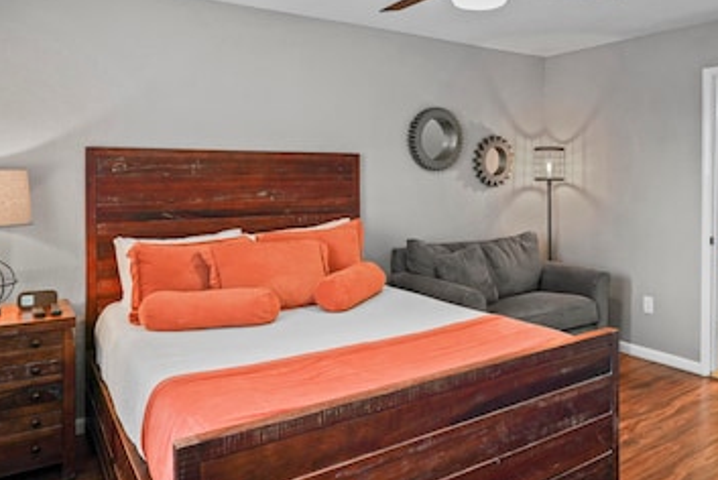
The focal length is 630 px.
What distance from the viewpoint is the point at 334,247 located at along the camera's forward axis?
3798mm

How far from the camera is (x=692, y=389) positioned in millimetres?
4002

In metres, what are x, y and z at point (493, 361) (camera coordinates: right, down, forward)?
(0.47, 0.41, 2.19)

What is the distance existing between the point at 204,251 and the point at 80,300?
790 millimetres

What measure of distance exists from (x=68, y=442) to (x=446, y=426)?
196 cm

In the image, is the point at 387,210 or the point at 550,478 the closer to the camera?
the point at 550,478

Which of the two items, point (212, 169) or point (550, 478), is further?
point (212, 169)

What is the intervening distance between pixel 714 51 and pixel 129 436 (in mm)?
4030

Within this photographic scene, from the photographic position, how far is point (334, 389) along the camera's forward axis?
2.14 metres

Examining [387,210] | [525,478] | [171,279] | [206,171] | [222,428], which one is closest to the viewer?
[222,428]

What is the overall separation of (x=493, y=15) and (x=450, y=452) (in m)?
2.88

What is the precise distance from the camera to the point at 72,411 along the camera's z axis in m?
3.15

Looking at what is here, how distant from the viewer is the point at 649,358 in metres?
4.62

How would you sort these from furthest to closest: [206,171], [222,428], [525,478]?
[206,171], [525,478], [222,428]

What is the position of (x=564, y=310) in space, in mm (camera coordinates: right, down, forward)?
(1412, 473, 4240)

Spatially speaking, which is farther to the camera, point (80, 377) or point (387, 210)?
point (387, 210)

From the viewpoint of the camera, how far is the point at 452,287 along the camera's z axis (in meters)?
3.94

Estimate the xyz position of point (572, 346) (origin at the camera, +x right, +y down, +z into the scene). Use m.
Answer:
(0.82, 0.40, 2.39)

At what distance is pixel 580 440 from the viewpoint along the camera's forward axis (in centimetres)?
241

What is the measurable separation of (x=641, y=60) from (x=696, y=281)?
1.67 meters

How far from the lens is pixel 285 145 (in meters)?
4.15

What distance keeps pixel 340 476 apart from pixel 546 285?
3254mm

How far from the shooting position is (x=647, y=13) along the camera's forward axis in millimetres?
3748
